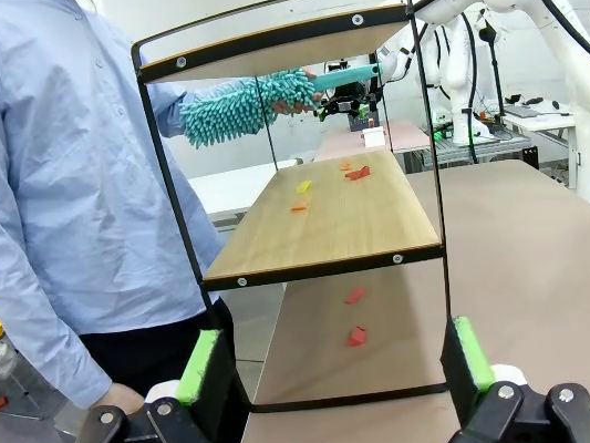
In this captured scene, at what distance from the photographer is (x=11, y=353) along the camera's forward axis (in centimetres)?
150.3

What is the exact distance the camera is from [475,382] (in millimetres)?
95

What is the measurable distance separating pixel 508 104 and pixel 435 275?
2.375 meters

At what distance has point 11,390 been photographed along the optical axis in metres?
1.669

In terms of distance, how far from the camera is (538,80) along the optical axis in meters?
3.038

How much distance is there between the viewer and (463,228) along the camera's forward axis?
2.219 ft

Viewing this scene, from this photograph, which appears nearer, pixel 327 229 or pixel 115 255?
pixel 327 229

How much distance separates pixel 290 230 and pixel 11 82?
1.159 feet

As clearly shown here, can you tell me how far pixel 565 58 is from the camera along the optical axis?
0.723 m

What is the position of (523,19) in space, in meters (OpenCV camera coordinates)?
(2.027, -1.833, 2.866)

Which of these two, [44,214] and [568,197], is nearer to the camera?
[44,214]

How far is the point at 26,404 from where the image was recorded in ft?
5.148

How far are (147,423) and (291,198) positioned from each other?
16.14 inches

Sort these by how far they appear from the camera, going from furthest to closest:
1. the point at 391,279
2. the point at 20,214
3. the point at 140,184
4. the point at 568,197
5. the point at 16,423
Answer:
the point at 16,423 > the point at 568,197 > the point at 391,279 > the point at 140,184 > the point at 20,214

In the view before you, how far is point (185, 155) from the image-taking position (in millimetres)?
2471

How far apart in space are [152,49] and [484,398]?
7.992 feet

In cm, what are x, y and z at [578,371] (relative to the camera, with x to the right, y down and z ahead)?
(27.9, 14.8, 30.6)

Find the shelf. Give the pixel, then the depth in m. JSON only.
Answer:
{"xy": [325, 218], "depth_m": 0.402}
